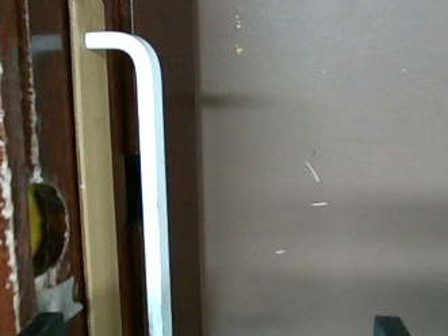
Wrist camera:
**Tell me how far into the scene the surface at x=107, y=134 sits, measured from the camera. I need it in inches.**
about 9.9 inches

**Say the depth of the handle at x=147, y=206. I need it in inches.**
about 9.4 inches

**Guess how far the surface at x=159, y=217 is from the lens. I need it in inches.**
about 9.5 inches

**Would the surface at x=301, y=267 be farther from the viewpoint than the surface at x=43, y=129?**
yes

